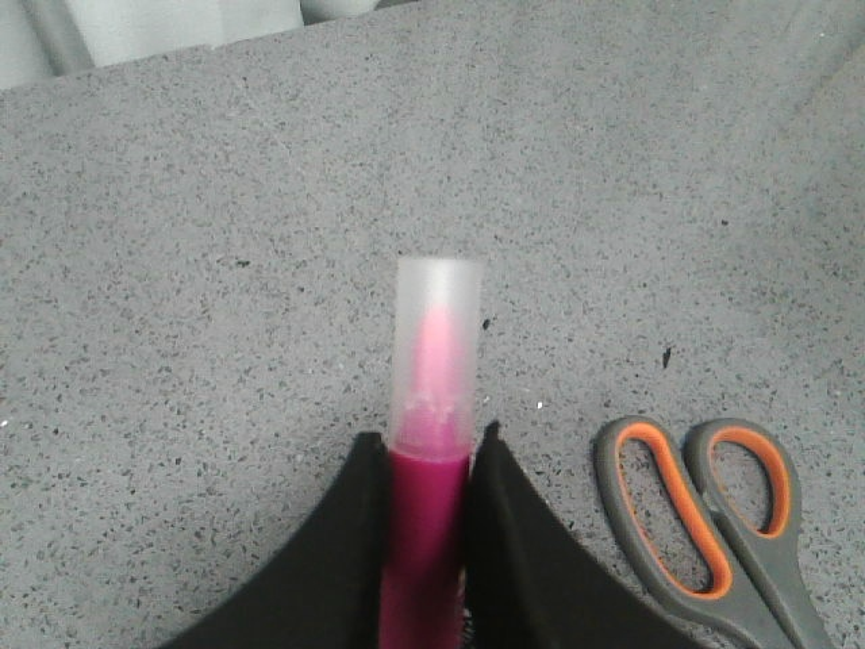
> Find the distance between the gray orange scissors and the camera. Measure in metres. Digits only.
0.229
